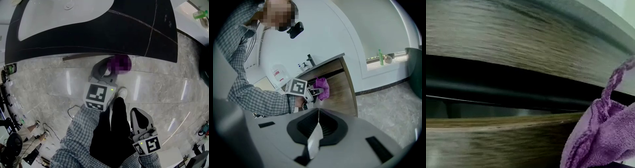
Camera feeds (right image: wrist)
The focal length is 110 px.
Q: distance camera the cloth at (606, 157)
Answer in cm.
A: 5.4
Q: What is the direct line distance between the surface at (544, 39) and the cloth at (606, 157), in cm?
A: 10.3
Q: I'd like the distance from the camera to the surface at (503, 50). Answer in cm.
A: 9.0
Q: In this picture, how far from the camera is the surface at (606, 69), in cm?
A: 11.1
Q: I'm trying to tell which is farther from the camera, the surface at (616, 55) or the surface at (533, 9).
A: surface at (616, 55)
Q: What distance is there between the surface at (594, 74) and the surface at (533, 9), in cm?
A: 8.2
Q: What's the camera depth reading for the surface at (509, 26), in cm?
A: 8.7
